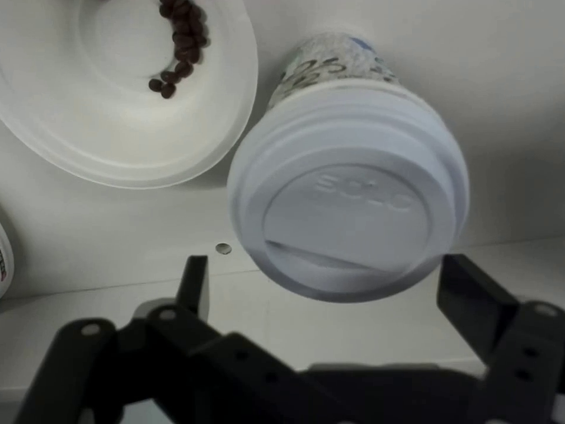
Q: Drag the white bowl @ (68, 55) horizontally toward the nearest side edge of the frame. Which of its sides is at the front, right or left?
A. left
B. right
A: A.
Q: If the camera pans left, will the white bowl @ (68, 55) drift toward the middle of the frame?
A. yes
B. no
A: A.
